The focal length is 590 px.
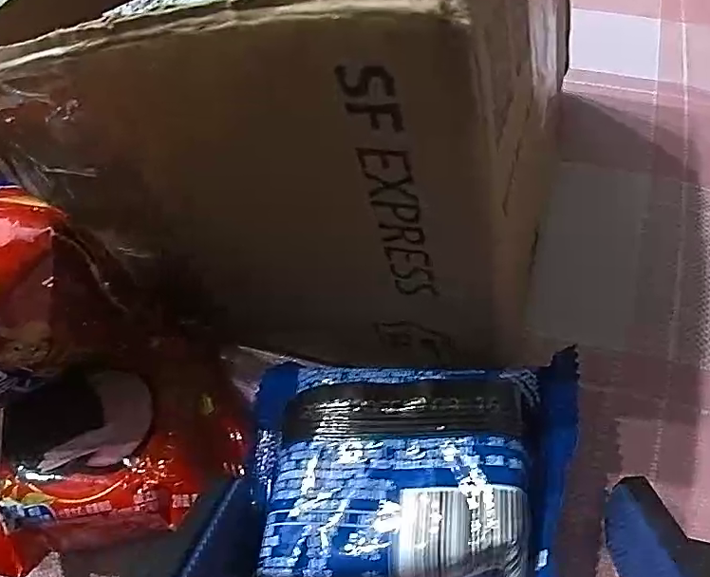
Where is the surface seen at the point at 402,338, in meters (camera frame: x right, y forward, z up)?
(0.012, 0.148, -0.013)

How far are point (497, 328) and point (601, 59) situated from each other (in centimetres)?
21.7

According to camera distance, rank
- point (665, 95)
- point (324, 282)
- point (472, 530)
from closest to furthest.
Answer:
point (472, 530)
point (324, 282)
point (665, 95)

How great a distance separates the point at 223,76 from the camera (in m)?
0.099

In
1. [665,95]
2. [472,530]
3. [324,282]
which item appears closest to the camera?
[472,530]

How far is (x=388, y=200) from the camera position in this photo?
4.30 inches

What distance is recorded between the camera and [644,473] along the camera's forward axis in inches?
5.30

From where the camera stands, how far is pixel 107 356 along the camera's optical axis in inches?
6.39

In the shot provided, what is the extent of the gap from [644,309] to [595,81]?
5.80 inches

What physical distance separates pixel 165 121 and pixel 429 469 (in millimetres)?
92

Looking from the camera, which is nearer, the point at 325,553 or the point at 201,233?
the point at 325,553

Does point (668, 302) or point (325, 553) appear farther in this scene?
point (668, 302)

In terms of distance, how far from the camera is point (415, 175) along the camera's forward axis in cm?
10.2

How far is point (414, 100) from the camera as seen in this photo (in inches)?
3.48

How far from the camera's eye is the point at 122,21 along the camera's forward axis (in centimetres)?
10.1

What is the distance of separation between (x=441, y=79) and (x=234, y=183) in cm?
5.5

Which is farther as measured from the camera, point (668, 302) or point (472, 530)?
point (668, 302)

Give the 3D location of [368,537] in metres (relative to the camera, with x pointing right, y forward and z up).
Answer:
(0.002, 0.111, -0.050)

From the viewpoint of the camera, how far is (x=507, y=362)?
14.5cm

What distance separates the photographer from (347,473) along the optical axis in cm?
12.3

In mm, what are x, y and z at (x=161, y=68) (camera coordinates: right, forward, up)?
(-38, 103, 42)

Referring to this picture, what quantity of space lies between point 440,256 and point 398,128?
0.105 feet

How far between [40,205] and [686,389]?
0.181 metres
